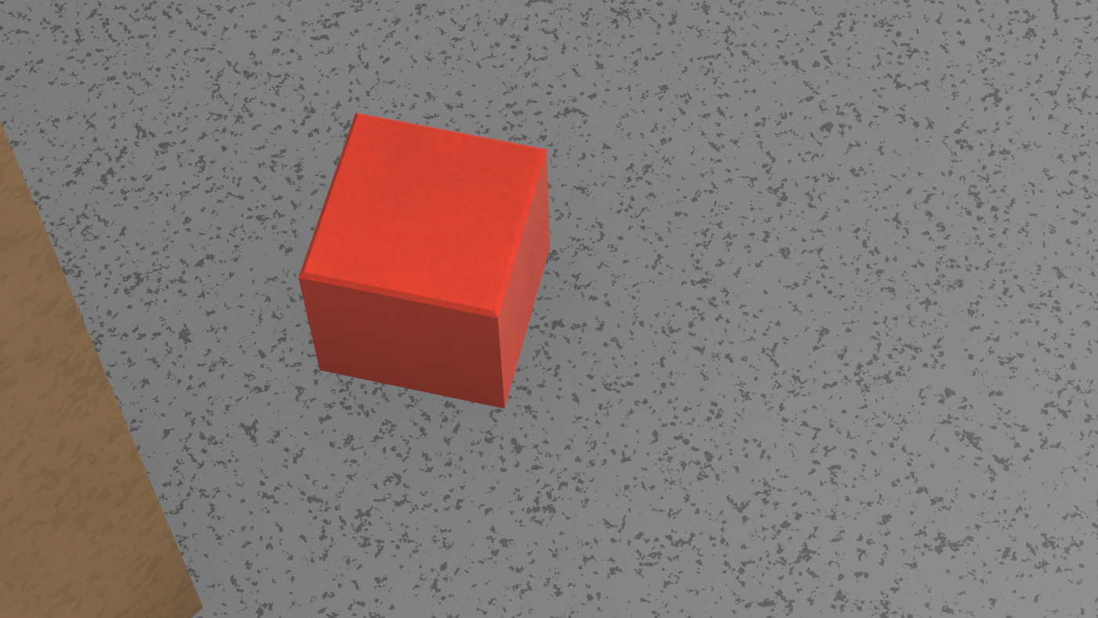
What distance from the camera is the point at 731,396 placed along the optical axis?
0.366 metres

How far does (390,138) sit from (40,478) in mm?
97

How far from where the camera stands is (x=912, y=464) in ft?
1.179

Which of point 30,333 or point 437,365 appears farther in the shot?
point 437,365

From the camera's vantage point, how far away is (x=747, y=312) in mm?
374

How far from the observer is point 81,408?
27.9 cm

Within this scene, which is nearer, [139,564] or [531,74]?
[139,564]

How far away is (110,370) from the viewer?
371mm

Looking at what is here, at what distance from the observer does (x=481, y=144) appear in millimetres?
353

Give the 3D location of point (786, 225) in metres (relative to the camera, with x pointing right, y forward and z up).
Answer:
(0.042, 0.383, 0.015)

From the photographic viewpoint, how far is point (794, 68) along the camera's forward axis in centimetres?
40.0

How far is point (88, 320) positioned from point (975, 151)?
162 mm

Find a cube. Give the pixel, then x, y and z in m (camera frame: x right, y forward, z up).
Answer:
(427, 259), at (-0.019, 0.342, 0.008)

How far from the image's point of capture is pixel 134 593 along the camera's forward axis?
0.326 m

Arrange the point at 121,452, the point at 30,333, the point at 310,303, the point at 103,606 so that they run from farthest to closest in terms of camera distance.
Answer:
the point at 310,303 → the point at 103,606 → the point at 121,452 → the point at 30,333

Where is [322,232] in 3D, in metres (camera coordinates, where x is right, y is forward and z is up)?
(-0.036, 0.345, 0.012)

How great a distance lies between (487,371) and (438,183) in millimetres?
32
